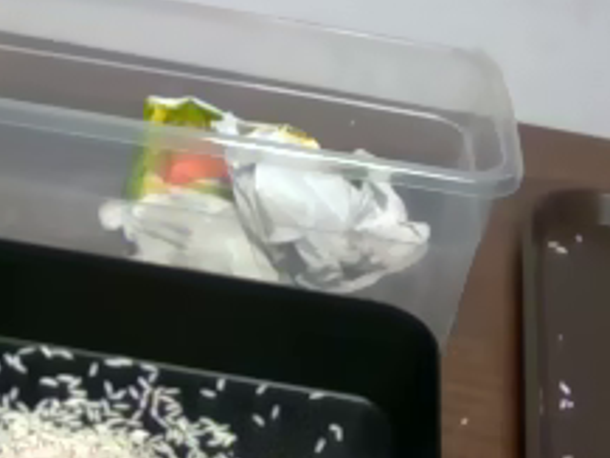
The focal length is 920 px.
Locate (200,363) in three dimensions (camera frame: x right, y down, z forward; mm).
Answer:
(-41, 53, 356)

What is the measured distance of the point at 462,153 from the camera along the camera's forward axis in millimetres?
419

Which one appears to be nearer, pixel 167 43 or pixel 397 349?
pixel 397 349

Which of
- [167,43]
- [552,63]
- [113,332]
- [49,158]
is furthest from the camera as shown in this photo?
[552,63]

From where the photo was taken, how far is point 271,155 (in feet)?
1.053

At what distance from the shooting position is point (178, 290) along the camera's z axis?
13.61 inches

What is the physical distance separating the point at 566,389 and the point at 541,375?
0.012 meters

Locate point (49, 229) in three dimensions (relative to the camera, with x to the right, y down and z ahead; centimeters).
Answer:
(-9.6, 0.0, 34.8)

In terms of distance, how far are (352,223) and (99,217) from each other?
94mm

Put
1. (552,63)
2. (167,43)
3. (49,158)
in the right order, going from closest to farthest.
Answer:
(49,158) → (167,43) → (552,63)

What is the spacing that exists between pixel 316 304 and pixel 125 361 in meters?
0.079

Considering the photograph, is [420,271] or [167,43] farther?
[167,43]

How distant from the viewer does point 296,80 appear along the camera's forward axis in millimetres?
425

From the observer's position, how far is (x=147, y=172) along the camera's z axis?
33.1cm

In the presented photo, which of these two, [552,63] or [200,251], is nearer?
[200,251]

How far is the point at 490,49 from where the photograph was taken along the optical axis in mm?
591

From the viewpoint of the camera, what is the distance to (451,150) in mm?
425

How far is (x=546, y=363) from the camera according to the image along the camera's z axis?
389 millimetres

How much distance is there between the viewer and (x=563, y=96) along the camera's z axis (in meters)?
0.599

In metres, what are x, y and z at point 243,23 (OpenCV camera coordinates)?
(-0.028, -0.092, 0.419)

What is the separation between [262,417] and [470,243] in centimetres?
10.1

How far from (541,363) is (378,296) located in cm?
8.7

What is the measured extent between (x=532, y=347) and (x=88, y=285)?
0.610ft
